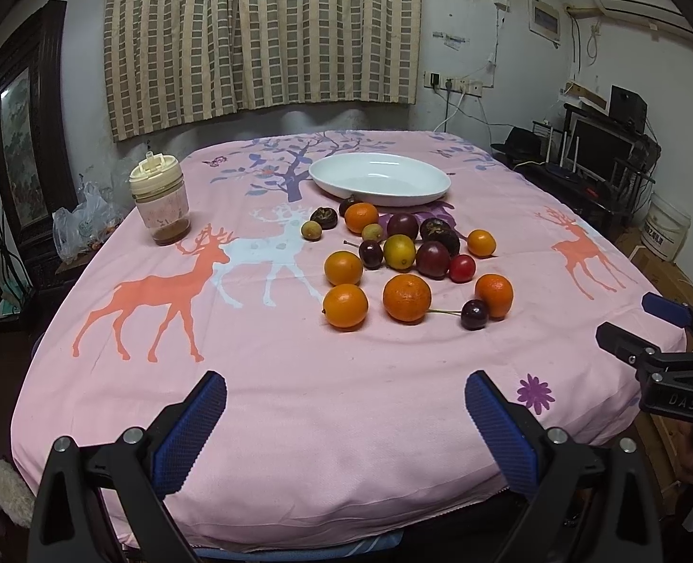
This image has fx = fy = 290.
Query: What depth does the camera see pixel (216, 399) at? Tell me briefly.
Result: The distance between the lens and pixel (216, 399) is 9.7 cm.
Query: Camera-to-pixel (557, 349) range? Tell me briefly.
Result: In camera coordinates, pixel (557, 349) has a depth of 21.3 cm.
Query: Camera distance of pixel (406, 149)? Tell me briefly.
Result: The range from the camera to pixel (406, 149) is 75.0 cm.
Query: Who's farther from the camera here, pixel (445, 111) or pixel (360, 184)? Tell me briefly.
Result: Checking pixel (445, 111) against pixel (360, 184), the farther from the camera turns out to be pixel (445, 111).
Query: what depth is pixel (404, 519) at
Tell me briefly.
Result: Pixel (404, 519) sits 15.0 cm from the camera.
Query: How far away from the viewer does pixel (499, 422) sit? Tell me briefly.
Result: From the viewpoint of this photo, pixel (499, 422) is 7.6 cm away.
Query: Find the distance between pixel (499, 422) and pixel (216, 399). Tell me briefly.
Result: A string stretched from pixel (499, 422) to pixel (216, 399) would measure 10.0 cm.
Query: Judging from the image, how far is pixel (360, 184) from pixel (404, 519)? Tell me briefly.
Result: The vector from pixel (360, 184) to pixel (404, 519) has a length of 50.2 cm.
